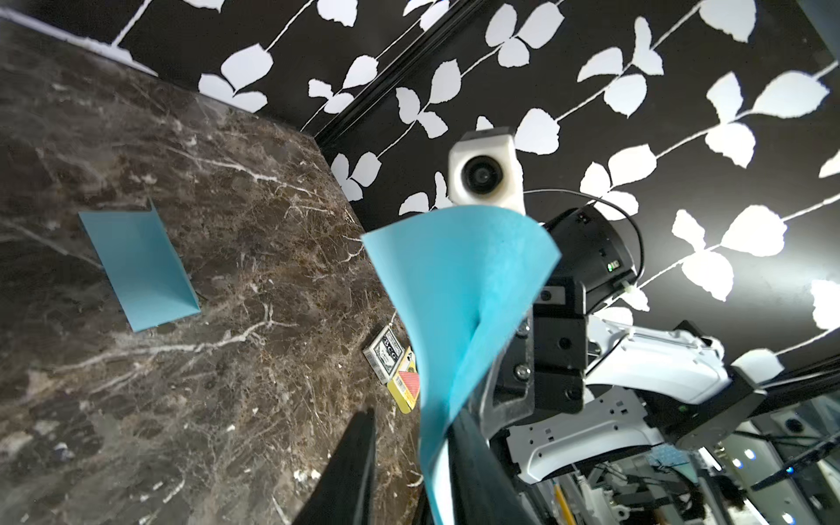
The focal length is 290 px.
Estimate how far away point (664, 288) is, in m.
0.66
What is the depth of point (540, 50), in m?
0.67
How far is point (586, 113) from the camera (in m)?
0.66
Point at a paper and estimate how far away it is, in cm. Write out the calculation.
Position in the image: (144, 268)
Edge pixels: (117, 211), (168, 321)
Size in the image = sqrt((168 - 117)**2 + (321 - 211)**2) = 121 px
True size ~ 11.9 cm
Depth = focal length * true size / size in the image = 290 * 11.9 / 121 = 28.5 cm
